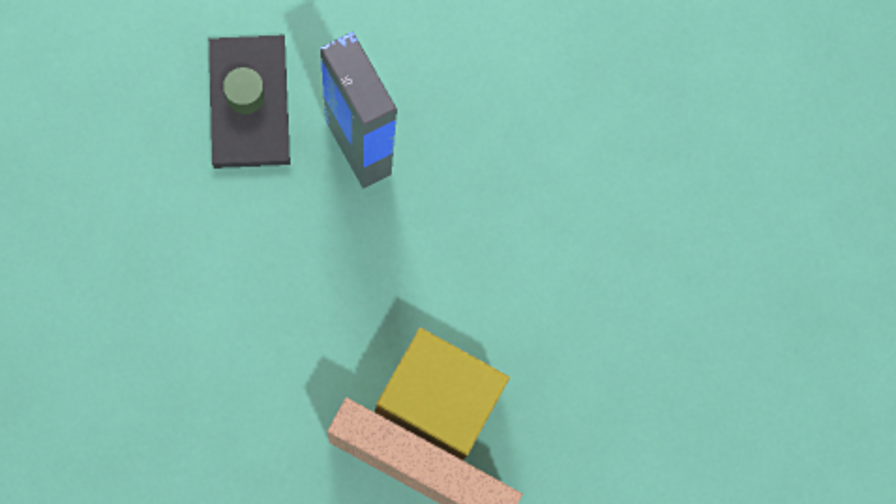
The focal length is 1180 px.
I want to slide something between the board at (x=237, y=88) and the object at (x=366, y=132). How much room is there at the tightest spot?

2.3 cm

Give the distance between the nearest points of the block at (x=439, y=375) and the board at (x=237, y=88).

13.7 cm

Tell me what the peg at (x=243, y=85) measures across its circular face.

2.4 cm

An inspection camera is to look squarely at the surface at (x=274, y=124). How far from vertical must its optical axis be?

0°

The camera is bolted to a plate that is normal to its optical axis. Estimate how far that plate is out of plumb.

74°

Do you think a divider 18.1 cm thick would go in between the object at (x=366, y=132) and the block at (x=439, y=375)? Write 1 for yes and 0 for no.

0

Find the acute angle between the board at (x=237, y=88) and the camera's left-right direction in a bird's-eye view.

86°

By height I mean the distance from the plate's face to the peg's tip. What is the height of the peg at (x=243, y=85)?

1.5 cm

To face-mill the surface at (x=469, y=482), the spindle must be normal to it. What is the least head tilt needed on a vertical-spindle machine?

0°

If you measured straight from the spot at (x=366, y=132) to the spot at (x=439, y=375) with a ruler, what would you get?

14.0 cm

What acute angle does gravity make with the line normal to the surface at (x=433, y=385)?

0°

